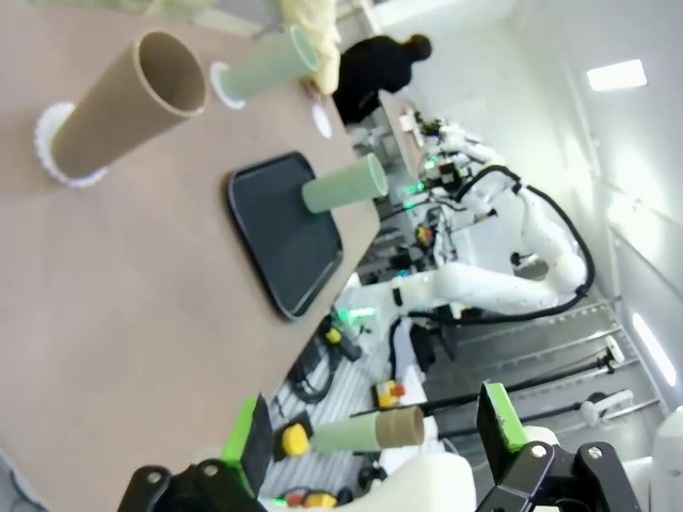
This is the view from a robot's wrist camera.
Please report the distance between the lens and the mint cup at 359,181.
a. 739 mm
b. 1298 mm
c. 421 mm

a. 739 mm

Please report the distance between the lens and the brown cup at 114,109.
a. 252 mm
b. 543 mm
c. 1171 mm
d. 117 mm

a. 252 mm

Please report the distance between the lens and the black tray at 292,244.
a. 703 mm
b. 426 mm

a. 703 mm

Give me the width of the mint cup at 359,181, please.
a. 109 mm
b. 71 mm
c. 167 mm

b. 71 mm

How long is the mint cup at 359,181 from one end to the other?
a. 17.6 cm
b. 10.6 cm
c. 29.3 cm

a. 17.6 cm

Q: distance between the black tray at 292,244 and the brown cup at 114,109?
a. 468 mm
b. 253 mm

a. 468 mm

